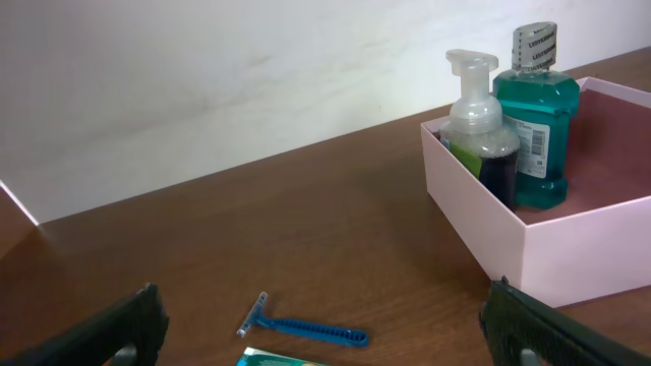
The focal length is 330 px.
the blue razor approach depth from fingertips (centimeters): 13
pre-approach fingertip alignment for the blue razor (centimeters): left by 2 and down by 17
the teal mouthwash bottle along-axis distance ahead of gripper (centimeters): 21
